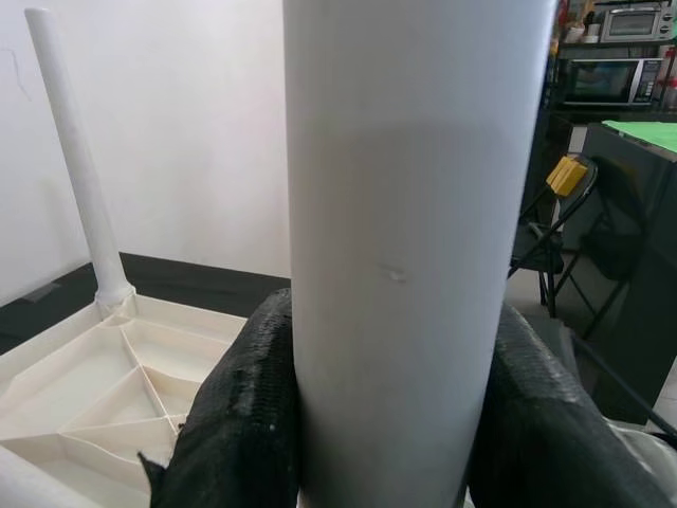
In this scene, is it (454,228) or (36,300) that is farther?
(36,300)

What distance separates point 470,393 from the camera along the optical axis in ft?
0.198

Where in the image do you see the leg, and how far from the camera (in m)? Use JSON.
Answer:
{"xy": [413, 243], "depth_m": 0.053}

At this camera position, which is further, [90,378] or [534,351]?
[90,378]

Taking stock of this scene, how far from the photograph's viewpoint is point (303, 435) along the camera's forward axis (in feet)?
0.221

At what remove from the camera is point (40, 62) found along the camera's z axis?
1.374ft

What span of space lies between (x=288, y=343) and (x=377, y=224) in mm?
27

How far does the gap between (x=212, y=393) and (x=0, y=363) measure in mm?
497

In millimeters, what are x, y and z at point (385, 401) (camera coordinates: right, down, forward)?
(6, 20, 58)

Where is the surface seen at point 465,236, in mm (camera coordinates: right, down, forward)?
(15, -2, 53)

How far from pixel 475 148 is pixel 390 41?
0.016 meters

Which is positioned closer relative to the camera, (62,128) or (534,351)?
(534,351)

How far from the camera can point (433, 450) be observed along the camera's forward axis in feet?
0.201

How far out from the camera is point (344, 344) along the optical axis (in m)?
0.057

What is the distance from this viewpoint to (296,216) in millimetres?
59

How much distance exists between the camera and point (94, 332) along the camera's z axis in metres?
0.496

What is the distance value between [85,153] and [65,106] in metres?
0.048

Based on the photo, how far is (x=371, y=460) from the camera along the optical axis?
0.202 feet
